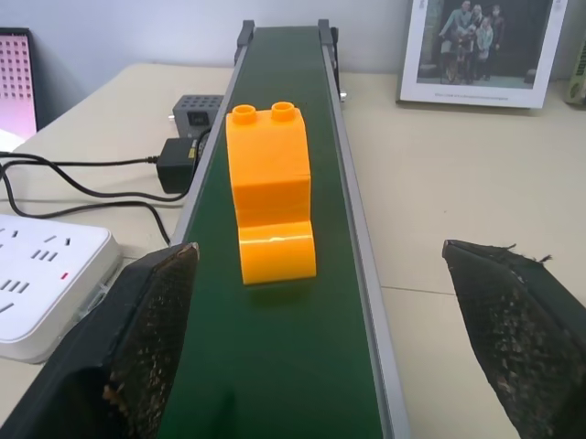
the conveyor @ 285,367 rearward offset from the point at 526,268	5.7cm
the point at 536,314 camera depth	6.4cm
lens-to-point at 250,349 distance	13.4cm
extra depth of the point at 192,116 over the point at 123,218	7.5cm
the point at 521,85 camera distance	43.5cm
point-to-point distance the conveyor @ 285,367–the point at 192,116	32.1cm
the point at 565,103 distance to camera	46.2cm
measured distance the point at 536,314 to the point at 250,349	9.7cm
